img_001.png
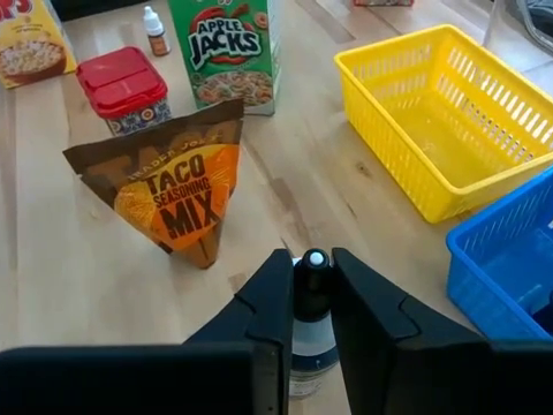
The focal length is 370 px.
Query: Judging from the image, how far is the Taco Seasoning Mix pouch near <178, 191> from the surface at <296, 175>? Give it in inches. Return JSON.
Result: {"estimate_in": 4.3}
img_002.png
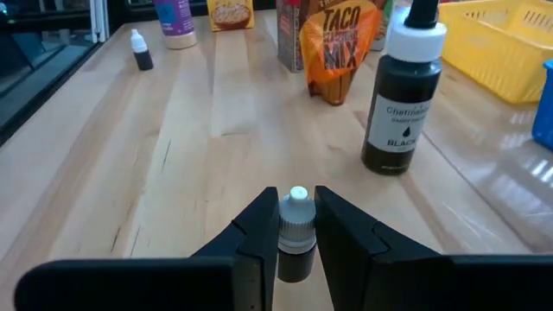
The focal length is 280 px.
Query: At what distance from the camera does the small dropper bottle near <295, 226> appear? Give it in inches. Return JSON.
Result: {"estimate_in": 3.7}
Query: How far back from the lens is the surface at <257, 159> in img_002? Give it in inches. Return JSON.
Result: {"estimate_in": 8.6}
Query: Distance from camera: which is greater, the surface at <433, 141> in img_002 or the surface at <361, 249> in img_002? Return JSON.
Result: {"estimate": "surface at <433, 141> in img_002"}
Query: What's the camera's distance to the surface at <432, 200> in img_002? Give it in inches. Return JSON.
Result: {"estimate_in": 7.1}
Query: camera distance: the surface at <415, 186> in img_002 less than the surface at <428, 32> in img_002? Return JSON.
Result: {"estimate": false}
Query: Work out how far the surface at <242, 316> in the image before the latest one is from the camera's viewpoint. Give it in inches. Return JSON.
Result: {"estimate_in": 2.7}
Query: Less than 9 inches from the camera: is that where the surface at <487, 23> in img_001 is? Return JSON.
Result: {"estimate": false}
